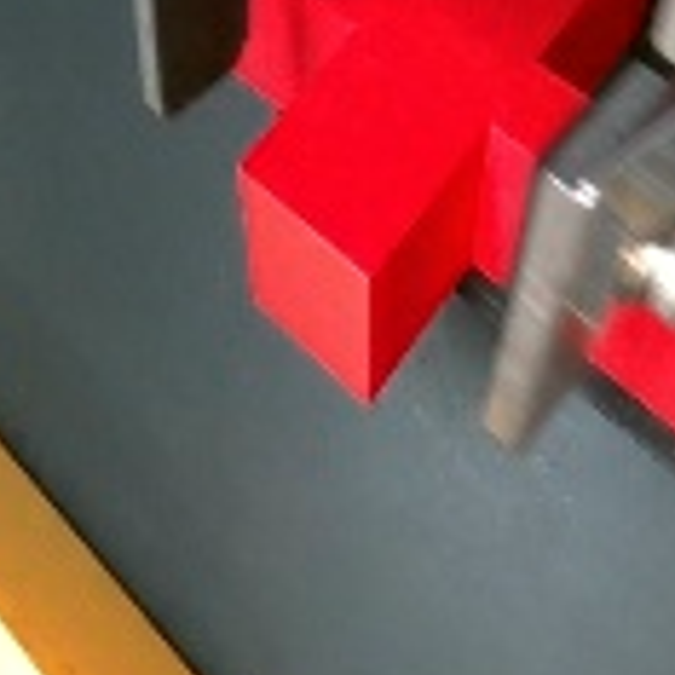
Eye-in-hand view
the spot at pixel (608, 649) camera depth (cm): 22.3
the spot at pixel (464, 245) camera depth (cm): 17.8
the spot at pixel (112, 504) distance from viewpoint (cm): 28.8
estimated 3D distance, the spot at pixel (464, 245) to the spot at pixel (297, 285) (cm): 3.4
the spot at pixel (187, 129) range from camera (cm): 27.8
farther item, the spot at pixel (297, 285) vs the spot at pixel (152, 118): spot at pixel (152, 118)
